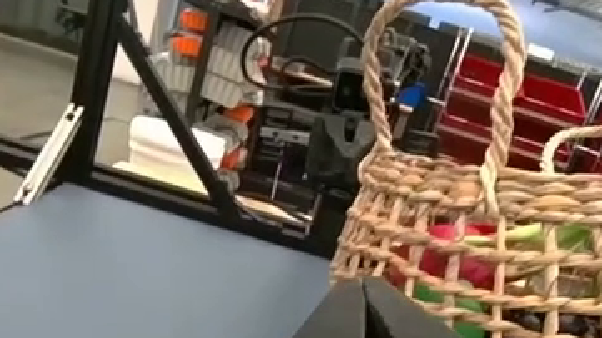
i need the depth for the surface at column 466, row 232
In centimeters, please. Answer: It's 29.6cm away.
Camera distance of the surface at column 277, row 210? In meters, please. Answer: Roughly 0.849m.
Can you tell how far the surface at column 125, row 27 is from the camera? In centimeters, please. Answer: That's 68.6cm.
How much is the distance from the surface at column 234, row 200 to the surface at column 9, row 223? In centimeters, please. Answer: That's roughly 27.8cm.
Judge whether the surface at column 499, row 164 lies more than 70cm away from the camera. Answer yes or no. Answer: no
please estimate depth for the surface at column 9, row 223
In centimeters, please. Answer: About 55.2cm.
